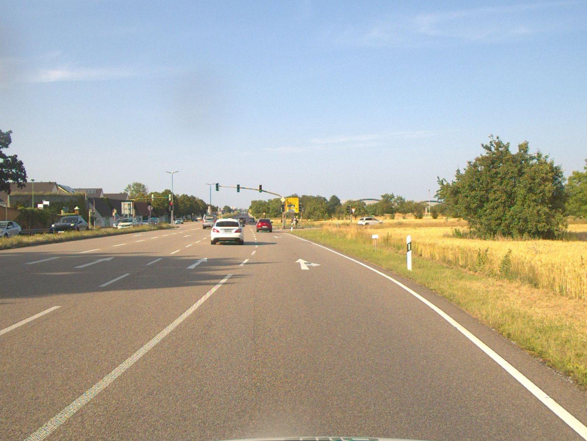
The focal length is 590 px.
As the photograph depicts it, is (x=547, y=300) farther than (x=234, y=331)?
Yes

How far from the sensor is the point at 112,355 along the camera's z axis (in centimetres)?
659

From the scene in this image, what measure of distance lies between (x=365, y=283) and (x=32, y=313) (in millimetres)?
7550

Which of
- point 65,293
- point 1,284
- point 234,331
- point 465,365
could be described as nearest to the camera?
point 465,365

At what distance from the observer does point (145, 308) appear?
9.94 metres

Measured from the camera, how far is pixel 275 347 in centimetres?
720

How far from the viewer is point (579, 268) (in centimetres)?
1285

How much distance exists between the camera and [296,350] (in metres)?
6.96

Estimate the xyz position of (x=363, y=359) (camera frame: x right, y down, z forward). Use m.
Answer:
(0.79, 1.47, 6.61)

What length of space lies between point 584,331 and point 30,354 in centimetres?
715

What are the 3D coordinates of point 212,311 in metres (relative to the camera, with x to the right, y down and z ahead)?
(-1.32, 1.41, 9.65)

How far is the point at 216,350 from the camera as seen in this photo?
691cm

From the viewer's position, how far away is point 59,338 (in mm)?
7460

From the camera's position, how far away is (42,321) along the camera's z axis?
878 cm

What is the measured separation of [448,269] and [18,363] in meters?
14.5

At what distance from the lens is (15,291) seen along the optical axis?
1198 cm

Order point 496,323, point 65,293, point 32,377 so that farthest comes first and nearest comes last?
point 65,293
point 496,323
point 32,377

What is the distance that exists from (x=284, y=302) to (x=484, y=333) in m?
3.84

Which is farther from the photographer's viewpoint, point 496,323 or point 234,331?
point 496,323

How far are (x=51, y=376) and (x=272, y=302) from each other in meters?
5.51

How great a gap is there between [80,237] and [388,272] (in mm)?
27331

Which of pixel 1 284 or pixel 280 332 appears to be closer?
pixel 280 332

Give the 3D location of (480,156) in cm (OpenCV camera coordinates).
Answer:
(1073, -348, 3381)
